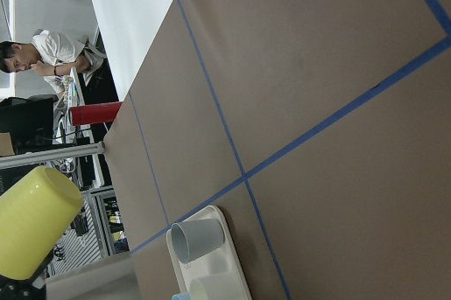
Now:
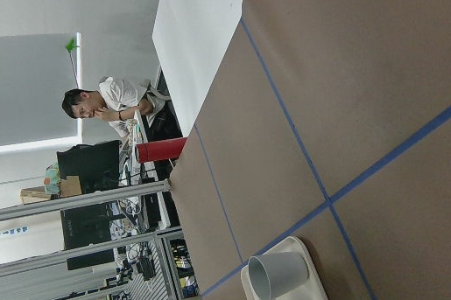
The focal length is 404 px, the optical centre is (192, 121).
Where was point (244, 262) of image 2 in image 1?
[169, 226]
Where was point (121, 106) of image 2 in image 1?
[57, 61]
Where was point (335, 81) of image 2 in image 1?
[256, 69]
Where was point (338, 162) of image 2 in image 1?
[254, 142]
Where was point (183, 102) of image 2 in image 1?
[120, 66]
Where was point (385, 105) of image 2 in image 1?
[296, 97]
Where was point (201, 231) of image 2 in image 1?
[132, 194]
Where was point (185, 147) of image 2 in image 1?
[119, 113]
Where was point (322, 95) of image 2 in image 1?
[245, 80]
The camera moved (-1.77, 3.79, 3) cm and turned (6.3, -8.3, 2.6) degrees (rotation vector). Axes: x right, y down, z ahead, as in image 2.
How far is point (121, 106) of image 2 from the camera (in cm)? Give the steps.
In image 1: (57, 61)
Lens distortion: small
Corrected for the turn = (57, 61) rotated by (-6.3, 8.3, -2.6) degrees = (119, 112)
Parallax in y = 112 − 106 = 6 px, too small to triangulate
Depth ≈ 266.9 cm
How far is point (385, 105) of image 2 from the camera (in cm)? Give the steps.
In image 1: (296, 97)
Lens distortion: small
Corrected for the turn = (296, 97) rotated by (-6.3, 8.3, -2.6) degrees = (361, 135)
Parallax in y = 135 − 105 = 30 px
Pixels from centre = 135 − 121 = 14 px
Depth = (focal length × move down − pixels from centre × move ahead) ÷ parallax = (404 × 3.79 − 14 × 3) ÷ 30 = (1531.16 − 42) ÷ 30 = 1489.16 ÷ 30 = 49.6 cm
